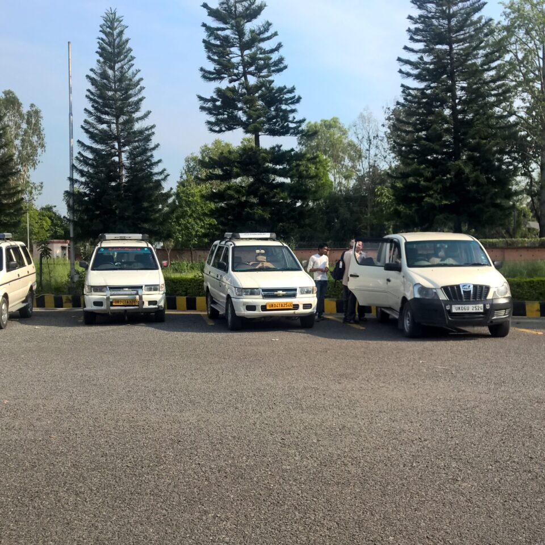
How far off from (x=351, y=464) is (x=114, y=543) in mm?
1981

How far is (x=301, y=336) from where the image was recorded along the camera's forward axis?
1262 centimetres

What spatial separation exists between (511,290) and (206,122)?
23763 mm

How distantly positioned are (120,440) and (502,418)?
3.52 meters

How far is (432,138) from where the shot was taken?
36281 mm

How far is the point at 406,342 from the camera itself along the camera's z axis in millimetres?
11742

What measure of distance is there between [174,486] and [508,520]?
85.8 inches

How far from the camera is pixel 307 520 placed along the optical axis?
4.20 meters

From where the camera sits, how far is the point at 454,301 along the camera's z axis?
1180 cm

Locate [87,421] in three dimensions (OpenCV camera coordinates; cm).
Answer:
(-175, 141, 654)

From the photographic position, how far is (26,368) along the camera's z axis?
31.3 ft

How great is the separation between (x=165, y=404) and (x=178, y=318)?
9011 mm

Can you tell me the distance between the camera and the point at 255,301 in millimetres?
13195

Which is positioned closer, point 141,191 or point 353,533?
point 353,533

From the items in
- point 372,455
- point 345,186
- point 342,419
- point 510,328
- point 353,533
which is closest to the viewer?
point 353,533

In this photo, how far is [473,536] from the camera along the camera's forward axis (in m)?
3.98

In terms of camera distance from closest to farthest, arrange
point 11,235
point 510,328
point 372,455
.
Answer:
point 372,455 → point 510,328 → point 11,235

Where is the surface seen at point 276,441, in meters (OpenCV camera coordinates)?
(0.04, 1.42, 5.82)

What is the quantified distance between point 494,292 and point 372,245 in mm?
4199

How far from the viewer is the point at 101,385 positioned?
8250 mm

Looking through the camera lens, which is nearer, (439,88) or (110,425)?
(110,425)

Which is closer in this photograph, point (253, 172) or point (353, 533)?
point (353, 533)

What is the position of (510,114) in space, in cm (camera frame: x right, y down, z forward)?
(1265, -837, 3678)
